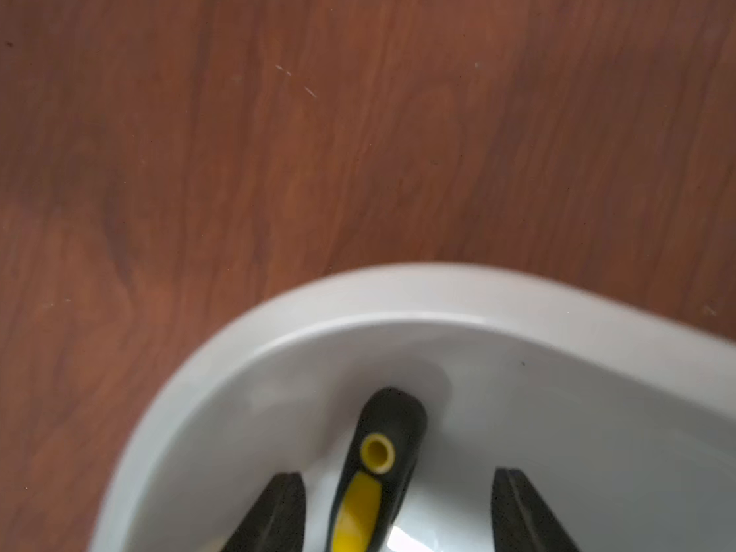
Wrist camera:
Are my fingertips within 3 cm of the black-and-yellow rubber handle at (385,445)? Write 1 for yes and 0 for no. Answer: 1
